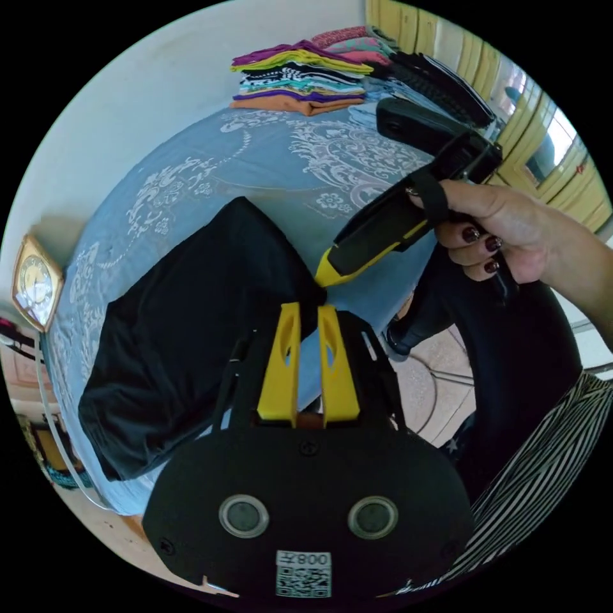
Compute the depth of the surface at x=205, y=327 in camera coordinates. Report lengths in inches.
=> 15.9 inches.
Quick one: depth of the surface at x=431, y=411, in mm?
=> 1307 millimetres.
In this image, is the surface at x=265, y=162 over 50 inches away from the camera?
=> Nope.
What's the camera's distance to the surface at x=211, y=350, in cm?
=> 39.4 centimetres.
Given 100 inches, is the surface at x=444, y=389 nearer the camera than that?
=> Yep.
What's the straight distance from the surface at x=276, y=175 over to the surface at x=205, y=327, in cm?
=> 55.2 centimetres.
